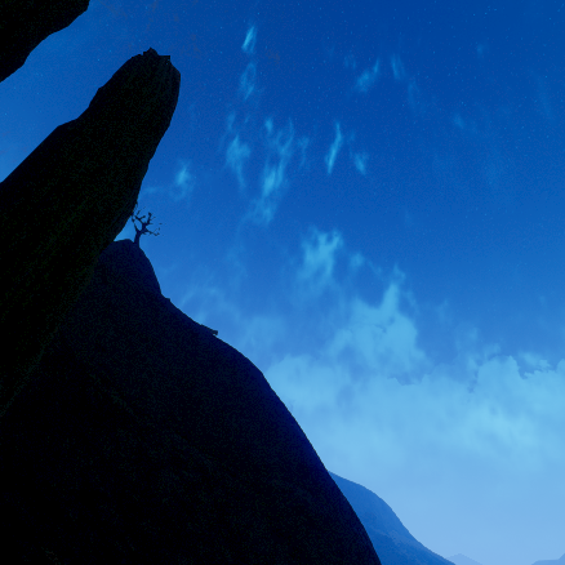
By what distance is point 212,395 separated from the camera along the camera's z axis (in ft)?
61.9

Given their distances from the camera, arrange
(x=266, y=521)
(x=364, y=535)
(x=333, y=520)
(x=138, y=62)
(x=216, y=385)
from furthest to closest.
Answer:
1. (x=216, y=385)
2. (x=364, y=535)
3. (x=333, y=520)
4. (x=266, y=521)
5. (x=138, y=62)

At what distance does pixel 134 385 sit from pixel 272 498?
6042 mm

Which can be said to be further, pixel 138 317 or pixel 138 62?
pixel 138 317

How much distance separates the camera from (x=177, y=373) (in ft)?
59.5

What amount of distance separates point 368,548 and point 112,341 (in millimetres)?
12289

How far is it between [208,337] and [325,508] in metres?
9.81

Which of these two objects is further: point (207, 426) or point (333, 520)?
point (207, 426)

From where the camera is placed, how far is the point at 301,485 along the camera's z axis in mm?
16883

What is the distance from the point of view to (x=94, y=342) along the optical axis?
1359 centimetres

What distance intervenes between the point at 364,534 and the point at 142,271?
19897 millimetres

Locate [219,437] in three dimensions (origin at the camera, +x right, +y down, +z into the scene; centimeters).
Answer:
(-249, 626, 1722)

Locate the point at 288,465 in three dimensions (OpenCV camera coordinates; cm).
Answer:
(28, 774, 1806)

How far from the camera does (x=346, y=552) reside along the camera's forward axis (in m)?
14.8

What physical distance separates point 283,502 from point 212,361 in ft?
25.4

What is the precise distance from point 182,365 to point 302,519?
7908mm

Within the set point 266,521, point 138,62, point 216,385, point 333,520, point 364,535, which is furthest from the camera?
point 216,385

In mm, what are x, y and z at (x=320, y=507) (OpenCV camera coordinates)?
(1427, 8249, 15658)

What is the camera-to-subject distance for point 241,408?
19.1 meters

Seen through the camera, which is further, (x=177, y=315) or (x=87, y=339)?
(x=177, y=315)

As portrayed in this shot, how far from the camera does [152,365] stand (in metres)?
16.4

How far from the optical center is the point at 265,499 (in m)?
14.1

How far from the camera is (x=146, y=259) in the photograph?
29.8m
